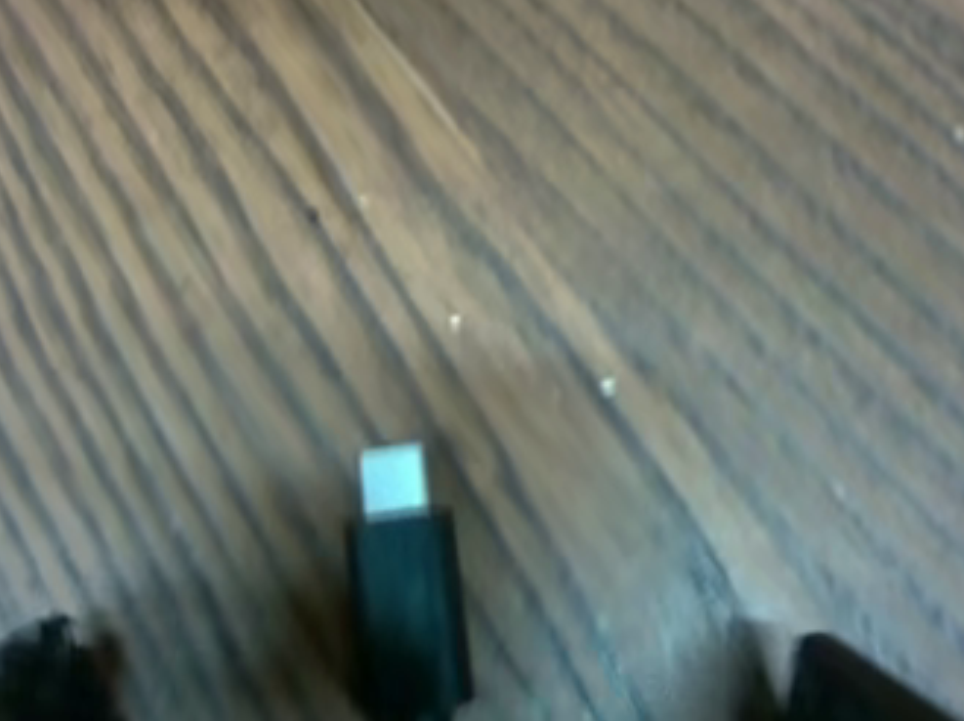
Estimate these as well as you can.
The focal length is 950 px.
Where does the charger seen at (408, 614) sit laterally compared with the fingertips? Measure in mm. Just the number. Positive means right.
-4
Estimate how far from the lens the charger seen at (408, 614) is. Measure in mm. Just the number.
98
